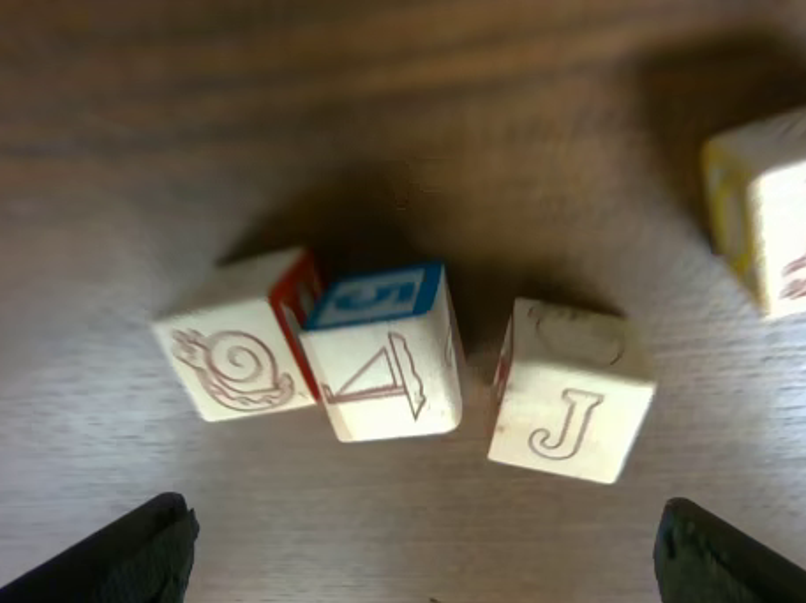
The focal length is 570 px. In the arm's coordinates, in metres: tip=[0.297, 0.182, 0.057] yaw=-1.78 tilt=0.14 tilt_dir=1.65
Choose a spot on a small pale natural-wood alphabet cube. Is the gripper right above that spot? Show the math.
Small pale natural-wood alphabet cube: pixel (574, 385)
Going straight down, the gripper lands at: (444, 401)
Error right in the image ~ 0.027 m
Error up in the image ~ 0.007 m
Image right, in the arm's axes = (cos(yaw), sin(yaw)) = (cos(-1.78), sin(-1.78)) = (-0.208, -0.978)
Image up, in the arm's axes = (-sin(yaw), cos(yaw)) = (0.978, -0.208)
Move = error right * image right + error up * image up = 0.027 * (-0.208, -0.978) + 0.007 * (0.978, -0.208) = (0.001, -0.028) m
Target = tip + move = (0.297, 0.182) + (0.001, -0.028) = (0.298, 0.154) m
Length of the move = sqrt(0.001**2 + (-0.028)**2) = 0.028 m
Lined up (within 0.02 m)? 0.028 >= 0.02, so no
